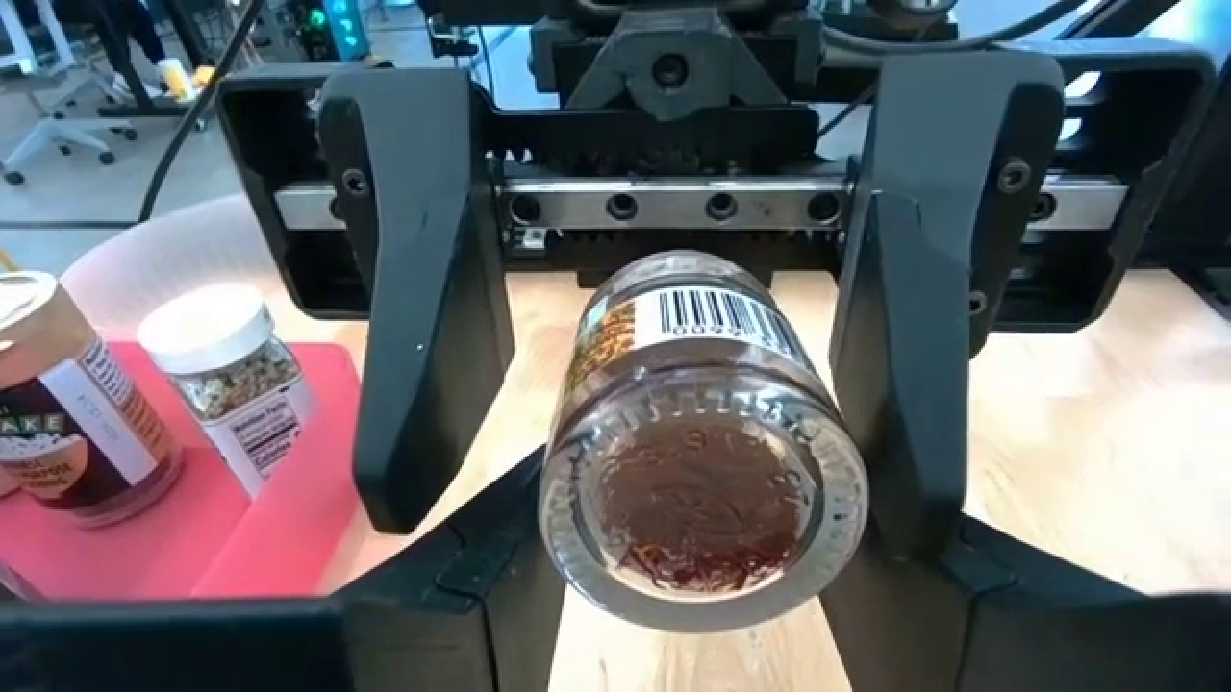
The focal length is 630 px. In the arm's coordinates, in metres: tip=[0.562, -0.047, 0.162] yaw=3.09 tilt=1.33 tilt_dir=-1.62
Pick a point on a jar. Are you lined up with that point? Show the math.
Jar: at (703, 462)
Spot straight below the gripper: (678, 460)
Offset right in the image ≈ 0.001 m
Offset up in the image ≈ -0.030 m
Image right, in the arm's axes = (cos(yaw), sin(yaw)) = (cos(3.09), sin(3.09)) = (-0.999, 0.052)
Image up, in the arm's axes = (-sin(yaw), cos(yaw)) = (-0.052, -0.999)
Move = offset right × image right + offset up × image up = 0.001 × (-0.999, 0.052) + (-0.030) × (-0.052, -0.999) = (0.001, 0.030) m
Goal = tip + move = (0.562, -0.047) + (0.001, 0.030) = (0.563, -0.017) m
Length of the move = √(0.001² + 0.030²) = 0.030 m
Lined up (within 0.02 m)? 0.030 ≥ 0.02, so no
